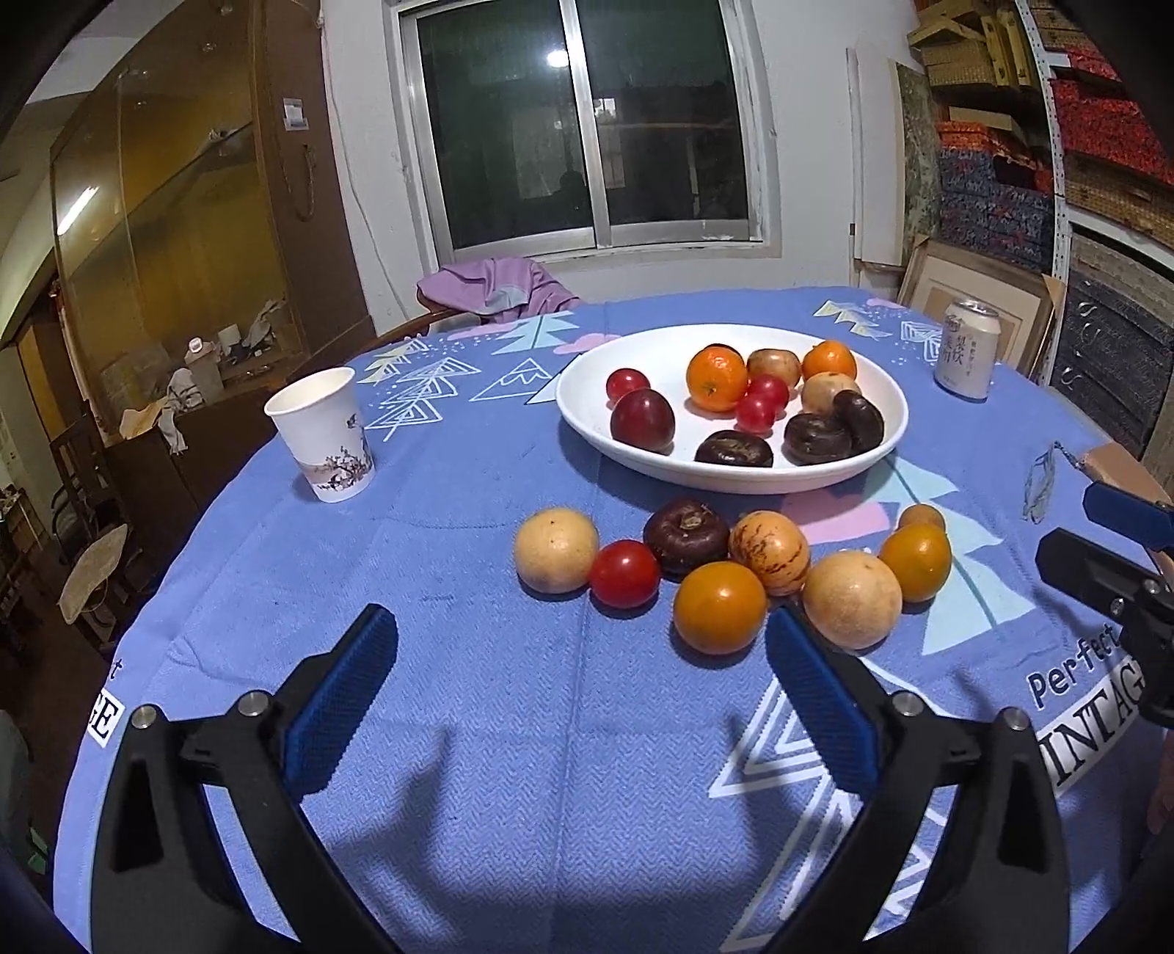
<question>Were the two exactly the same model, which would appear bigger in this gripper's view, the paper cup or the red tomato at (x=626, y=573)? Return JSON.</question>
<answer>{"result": "the red tomato"}</answer>
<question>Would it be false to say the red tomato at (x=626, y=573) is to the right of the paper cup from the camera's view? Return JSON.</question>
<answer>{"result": "no"}</answer>
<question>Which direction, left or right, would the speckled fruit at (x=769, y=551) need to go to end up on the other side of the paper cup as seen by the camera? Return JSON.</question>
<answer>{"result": "left"}</answer>
